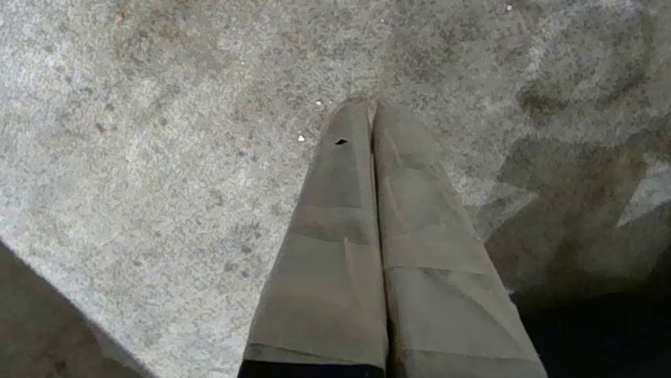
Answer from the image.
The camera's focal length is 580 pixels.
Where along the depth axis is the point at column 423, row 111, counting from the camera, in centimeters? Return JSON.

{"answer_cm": 43.8}

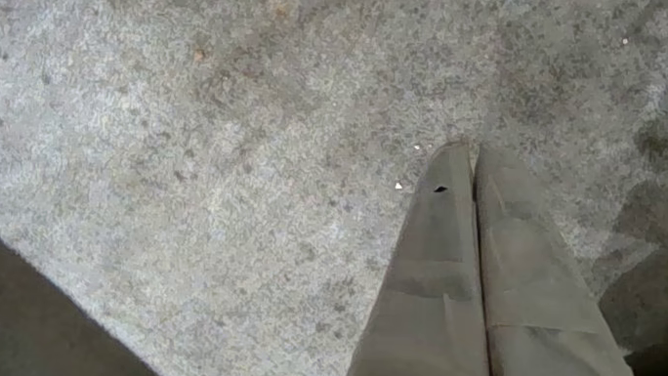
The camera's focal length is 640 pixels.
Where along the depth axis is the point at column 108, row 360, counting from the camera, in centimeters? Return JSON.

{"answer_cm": 55.8}

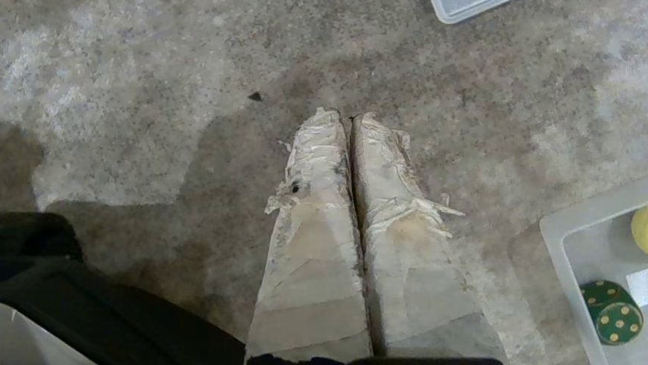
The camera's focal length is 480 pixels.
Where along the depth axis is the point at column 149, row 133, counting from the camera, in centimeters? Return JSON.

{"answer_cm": 52.3}

